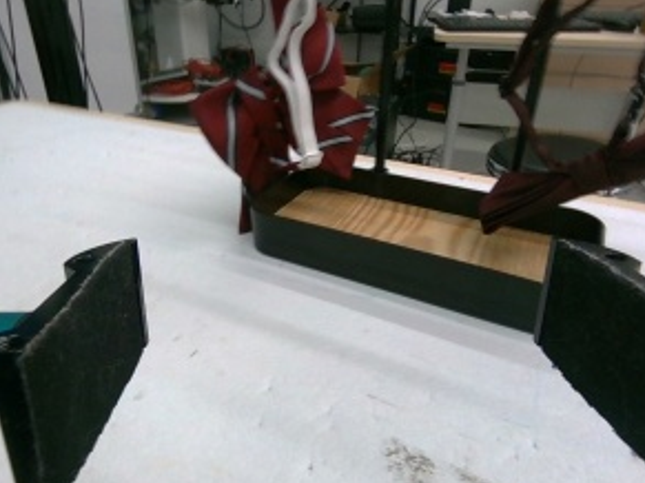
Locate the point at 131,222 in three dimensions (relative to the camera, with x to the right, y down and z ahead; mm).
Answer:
(-138, -14, 339)

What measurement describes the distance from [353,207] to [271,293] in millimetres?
107

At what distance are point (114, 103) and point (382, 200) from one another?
235.0 centimetres

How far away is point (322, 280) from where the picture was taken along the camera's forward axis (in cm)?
28.2

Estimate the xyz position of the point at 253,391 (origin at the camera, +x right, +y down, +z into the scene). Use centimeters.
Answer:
(-3.0, 6.5, 20.8)

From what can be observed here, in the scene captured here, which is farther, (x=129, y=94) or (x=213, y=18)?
(x=213, y=18)

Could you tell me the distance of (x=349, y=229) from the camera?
0.321 meters

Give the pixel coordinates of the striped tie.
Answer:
[275,118]

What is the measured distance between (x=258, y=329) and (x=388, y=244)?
0.082m

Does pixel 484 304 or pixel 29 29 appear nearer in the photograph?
pixel 484 304

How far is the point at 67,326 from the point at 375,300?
21.3 centimetres

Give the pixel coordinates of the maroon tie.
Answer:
(619, 165)

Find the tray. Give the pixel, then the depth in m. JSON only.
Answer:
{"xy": [420, 235], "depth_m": 0.315}

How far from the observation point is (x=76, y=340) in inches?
2.67

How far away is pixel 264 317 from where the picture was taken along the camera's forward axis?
251mm

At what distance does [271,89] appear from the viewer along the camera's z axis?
29.1cm

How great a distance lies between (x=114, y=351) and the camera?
8.0cm

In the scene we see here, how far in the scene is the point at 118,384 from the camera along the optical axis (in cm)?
8.1

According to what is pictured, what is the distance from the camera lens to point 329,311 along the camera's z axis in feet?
0.846

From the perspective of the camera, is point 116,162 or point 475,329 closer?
point 475,329
